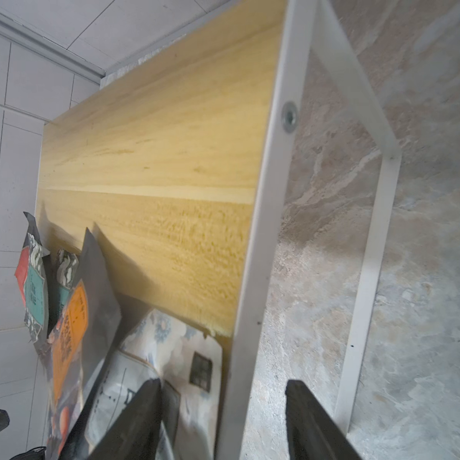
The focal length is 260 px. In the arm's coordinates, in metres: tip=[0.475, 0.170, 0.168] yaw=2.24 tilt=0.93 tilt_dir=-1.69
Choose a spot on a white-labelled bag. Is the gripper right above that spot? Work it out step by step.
White-labelled bag: pixel (152, 342)
Where the gripper would land: (224, 391)
Error right in the image ≈ -0.019 m
Error up in the image ≈ 0.016 m
Image right, in the arm's axes = (cos(yaw), sin(yaw)) = (cos(2.24), sin(2.24)) = (-0.620, 0.784)
Image up, in the arm's axes = (-sin(yaw), cos(yaw)) = (-0.784, -0.620)
Move = error right × image right + error up × image up = -0.019 × (-0.620, 0.784) + 0.016 × (-0.784, -0.620) = (-0.001, -0.025) m
New position = tip + move = (0.475, 0.170) + (-0.001, -0.025) = (0.474, 0.145) m
Distance to move = √((-0.001)² + (-0.025)²) = 0.025 m
Lined up (within 0.02 m)? 0.025 ≥ 0.02, so no
